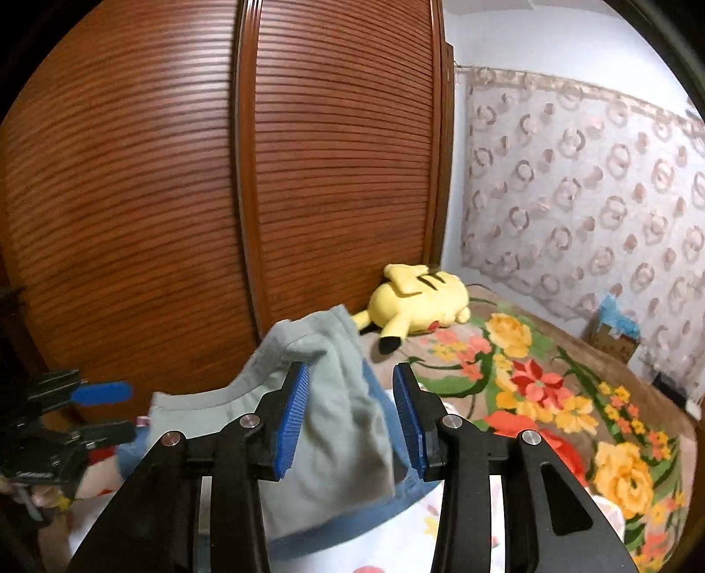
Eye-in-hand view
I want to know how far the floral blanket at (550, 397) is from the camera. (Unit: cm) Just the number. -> 65.6
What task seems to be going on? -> Handling or folding cloth
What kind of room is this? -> It looks like a bedroom.
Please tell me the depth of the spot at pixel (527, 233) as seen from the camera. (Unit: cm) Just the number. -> 152.7
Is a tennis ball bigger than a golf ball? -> Yes, a tennis ball is bigger than a golf ball.
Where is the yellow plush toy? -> It is on the flowered fabric, next to the wooden panels.
